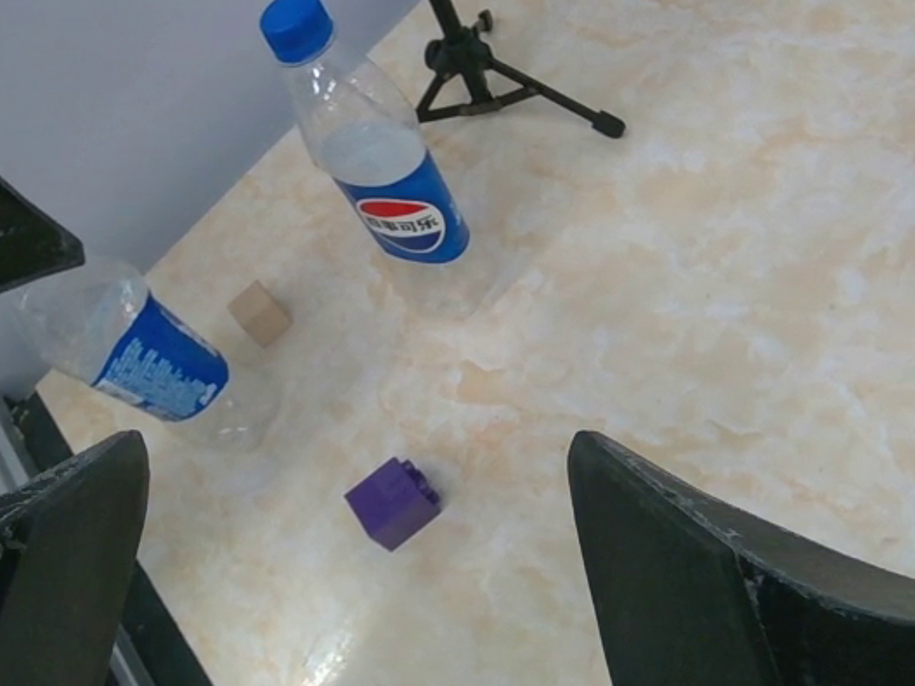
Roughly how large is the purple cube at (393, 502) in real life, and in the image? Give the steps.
Real size ≈ 4.4 cm
Opposite edges: (364, 526), (425, 478)
Size in the image = sqrt((425 - 364)^2 + (526 - 478)^2) = 78 px
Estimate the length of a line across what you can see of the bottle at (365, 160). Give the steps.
Real size ≈ 5.1 cm
Opposite edges: (335, 180), (418, 126)
Size in the image = sqrt((418 - 335)^2 + (180 - 126)^2) = 99 px
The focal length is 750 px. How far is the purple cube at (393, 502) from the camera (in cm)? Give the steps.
Distance = focal length * real size / size in the image = 750 * 4.4 / 78 = 42.3 cm
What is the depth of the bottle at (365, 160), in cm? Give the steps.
Distance = focal length * real size / size in the image = 750 * 5.1 / 99 = 38.6 cm
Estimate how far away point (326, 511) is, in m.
0.472
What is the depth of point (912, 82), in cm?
45.2
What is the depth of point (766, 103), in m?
0.487
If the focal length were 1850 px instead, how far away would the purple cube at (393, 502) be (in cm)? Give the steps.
Distance = focal length * real size / size in the image = 1850 * 4.4 / 78 = 104.4 cm
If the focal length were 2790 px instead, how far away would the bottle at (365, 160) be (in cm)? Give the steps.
Distance = focal length * real size / size in the image = 2790 * 5.1 / 99 = 143.7 cm
